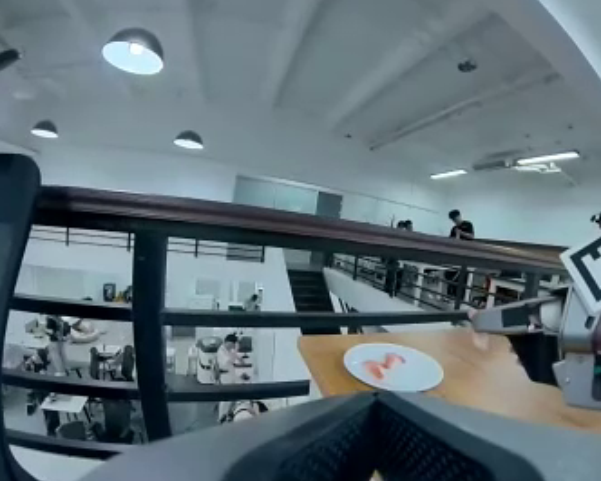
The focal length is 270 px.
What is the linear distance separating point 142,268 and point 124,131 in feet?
19.812

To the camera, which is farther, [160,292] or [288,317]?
[288,317]

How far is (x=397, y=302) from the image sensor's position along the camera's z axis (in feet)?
12.201

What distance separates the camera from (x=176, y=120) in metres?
5.324

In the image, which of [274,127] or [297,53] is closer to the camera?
[297,53]

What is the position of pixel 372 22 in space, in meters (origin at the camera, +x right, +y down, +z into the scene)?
(0.733, -2.671, 2.755)

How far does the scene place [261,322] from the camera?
581 mm

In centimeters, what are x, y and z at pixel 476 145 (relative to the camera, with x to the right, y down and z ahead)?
(350.8, -202.0, 466.6)

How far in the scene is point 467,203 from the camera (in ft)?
18.808

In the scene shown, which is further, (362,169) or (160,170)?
(362,169)

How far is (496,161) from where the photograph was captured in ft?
14.171

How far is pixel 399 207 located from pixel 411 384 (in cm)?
651.0

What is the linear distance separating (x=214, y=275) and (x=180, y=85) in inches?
150.36

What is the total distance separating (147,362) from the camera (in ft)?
1.704

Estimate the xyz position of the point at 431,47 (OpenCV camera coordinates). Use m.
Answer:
(1.485, -2.419, 2.708)

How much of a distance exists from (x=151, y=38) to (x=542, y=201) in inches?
255.51

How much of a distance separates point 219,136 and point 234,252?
2551mm

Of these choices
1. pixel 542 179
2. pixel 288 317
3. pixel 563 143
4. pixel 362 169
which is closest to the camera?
pixel 288 317

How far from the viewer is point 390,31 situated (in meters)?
2.810

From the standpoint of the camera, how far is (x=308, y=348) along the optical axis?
0.447 m

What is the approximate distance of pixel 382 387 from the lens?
12.45 inches

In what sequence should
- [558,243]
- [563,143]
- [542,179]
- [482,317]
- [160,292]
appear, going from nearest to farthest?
[482,317] < [160,292] < [563,143] < [558,243] < [542,179]

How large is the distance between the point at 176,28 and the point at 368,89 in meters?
3.034
